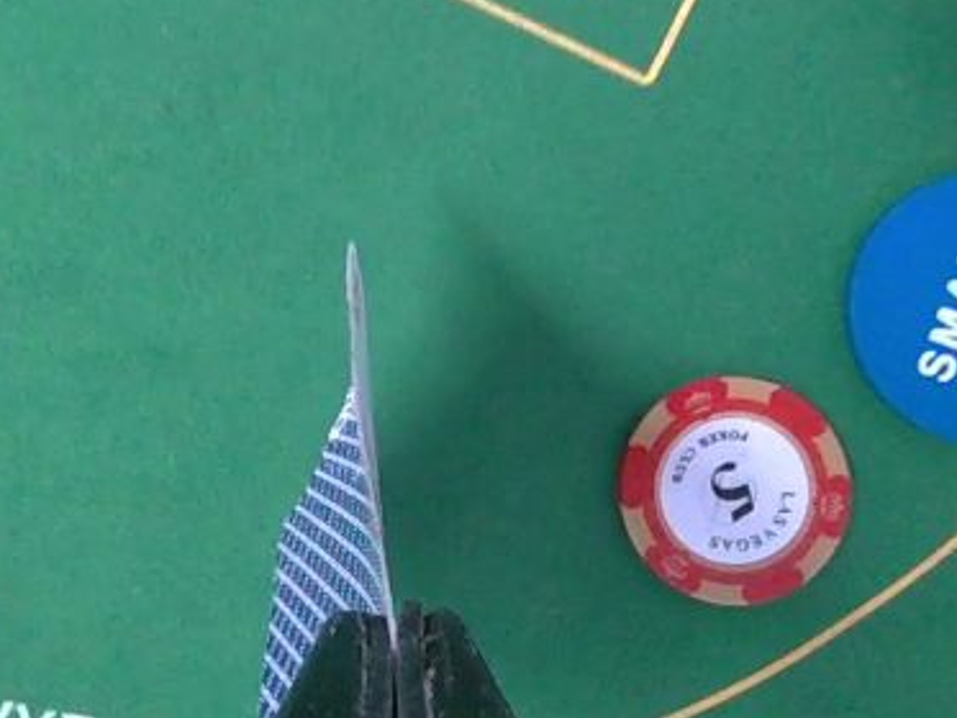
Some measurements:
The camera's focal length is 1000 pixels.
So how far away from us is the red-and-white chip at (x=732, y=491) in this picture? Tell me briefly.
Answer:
In camera coordinates, the red-and-white chip at (x=732, y=491) has a depth of 17.4 centimeters.
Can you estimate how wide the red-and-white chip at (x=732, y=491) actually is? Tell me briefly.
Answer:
The physical width of the red-and-white chip at (x=732, y=491) comes out to 4.0 centimeters.
